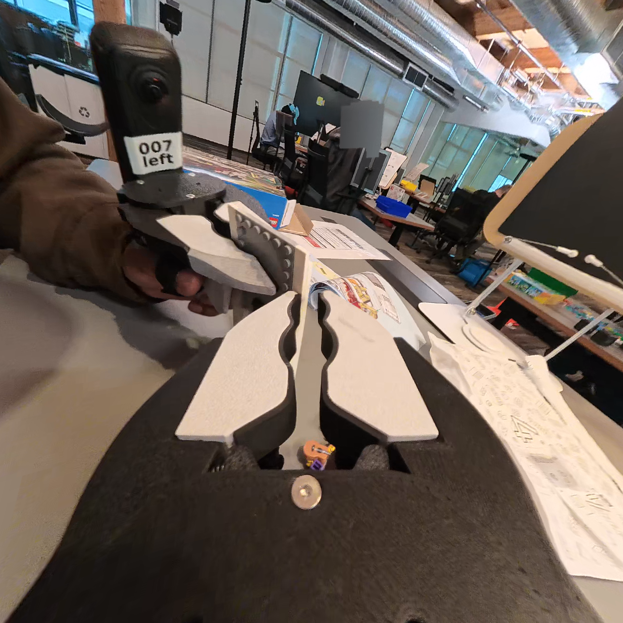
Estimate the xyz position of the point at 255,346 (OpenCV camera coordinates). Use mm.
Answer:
(-20, 12, 91)

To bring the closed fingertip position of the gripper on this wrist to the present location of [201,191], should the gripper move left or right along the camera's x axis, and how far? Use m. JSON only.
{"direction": "left", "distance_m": 0.083}

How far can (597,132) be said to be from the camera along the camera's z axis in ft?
1.352

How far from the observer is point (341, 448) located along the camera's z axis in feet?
0.247

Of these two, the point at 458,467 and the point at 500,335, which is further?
the point at 500,335

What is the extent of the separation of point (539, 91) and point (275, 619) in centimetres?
728.8

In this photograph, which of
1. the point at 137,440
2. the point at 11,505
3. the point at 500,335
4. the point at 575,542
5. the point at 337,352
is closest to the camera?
the point at 137,440

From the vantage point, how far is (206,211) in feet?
0.664

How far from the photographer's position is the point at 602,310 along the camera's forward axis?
332.3 cm

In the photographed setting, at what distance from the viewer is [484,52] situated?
4.460 meters

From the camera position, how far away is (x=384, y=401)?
2.83 inches

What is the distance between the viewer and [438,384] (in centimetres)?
7.7

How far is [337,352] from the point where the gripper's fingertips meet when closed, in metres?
0.061

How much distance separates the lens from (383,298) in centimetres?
39.6

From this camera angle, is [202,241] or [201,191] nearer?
[202,241]

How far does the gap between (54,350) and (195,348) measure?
0.344ft

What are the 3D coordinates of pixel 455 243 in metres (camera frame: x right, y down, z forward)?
(2.118, -0.996, 3.848)

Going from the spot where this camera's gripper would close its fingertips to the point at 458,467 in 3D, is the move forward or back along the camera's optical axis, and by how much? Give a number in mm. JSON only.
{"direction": "back", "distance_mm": 87}

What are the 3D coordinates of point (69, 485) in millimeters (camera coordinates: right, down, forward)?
(-142, 102, 153)

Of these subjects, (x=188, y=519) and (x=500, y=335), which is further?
(x=500, y=335)

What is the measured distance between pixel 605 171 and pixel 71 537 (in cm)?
65.0

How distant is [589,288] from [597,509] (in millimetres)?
285

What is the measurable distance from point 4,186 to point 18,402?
0.202 meters

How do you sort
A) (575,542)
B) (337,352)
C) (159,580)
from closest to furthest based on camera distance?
1. (159,580)
2. (337,352)
3. (575,542)

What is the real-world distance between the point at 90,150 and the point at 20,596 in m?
4.066

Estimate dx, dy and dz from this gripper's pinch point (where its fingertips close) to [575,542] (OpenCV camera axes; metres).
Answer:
(0.219, 0.199, 0.071)

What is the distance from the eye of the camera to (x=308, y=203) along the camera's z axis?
262.7 cm
